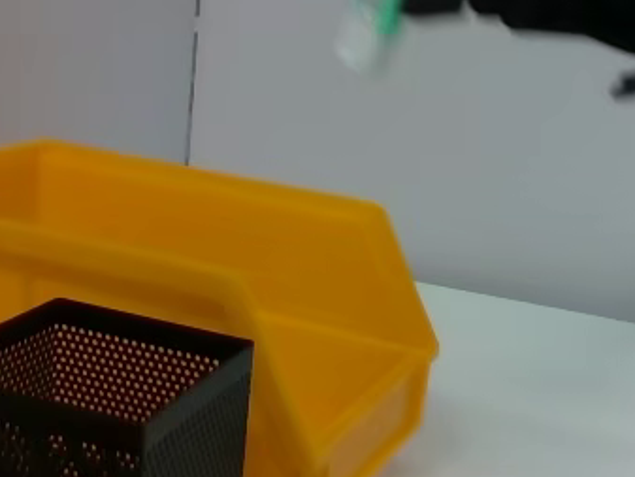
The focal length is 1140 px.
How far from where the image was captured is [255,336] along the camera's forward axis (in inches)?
15.30

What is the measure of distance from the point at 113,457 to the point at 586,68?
0.571 m

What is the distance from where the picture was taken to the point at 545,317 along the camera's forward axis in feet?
2.532

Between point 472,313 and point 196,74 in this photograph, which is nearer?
point 472,313

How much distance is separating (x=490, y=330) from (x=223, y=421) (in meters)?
0.412

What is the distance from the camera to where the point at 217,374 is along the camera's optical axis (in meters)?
0.332

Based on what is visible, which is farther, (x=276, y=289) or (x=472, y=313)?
(x=472, y=313)

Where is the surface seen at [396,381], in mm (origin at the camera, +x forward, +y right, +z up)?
(472, 33, -59)

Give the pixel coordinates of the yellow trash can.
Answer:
[136,247]

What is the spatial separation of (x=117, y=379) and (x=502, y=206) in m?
0.495

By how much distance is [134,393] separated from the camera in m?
0.374

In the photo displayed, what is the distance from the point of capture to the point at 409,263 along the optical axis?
0.851 meters

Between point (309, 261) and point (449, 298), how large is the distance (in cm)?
29.1

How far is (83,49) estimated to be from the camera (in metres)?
0.710

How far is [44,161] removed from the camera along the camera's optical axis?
564 millimetres

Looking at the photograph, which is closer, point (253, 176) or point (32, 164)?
point (32, 164)

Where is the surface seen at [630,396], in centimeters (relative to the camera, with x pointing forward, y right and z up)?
(64.2, 17.6, -8.9)

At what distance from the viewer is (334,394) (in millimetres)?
518
